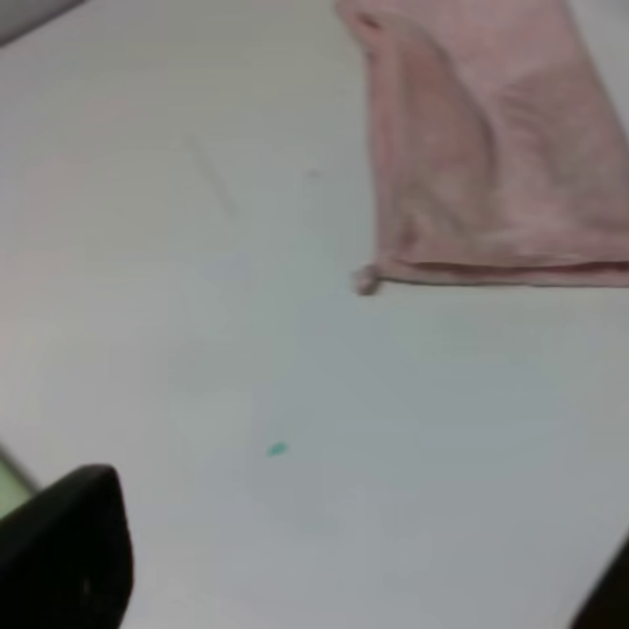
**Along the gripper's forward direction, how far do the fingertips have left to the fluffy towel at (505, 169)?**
40.5 centimeters.

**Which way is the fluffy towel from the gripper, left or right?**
Right.

